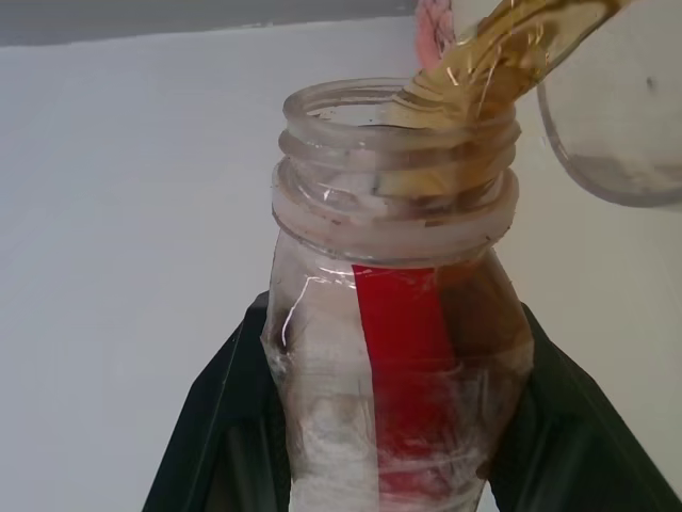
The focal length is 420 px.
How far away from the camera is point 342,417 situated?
0.06m

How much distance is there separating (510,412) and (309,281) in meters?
0.04

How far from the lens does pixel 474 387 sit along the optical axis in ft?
0.20

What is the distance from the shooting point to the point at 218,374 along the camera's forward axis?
6.6 centimetres

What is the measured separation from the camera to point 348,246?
0.210 feet

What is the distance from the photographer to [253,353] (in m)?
0.07

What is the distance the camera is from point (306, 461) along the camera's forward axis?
0.227ft

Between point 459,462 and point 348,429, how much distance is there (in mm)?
19

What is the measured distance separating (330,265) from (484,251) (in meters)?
0.02

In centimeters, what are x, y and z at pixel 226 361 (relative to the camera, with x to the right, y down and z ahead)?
(-1.9, 1.7, 6.8)

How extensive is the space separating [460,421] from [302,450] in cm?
2.6

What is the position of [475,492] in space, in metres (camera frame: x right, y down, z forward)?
(0.022, 0.038, 0.068)

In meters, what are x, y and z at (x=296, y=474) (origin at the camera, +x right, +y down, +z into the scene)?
(-0.008, 0.037, 0.071)

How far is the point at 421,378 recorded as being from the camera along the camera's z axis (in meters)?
0.06

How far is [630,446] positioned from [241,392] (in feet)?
0.19

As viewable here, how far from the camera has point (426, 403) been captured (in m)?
0.06

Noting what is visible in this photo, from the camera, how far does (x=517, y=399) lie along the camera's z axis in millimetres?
64
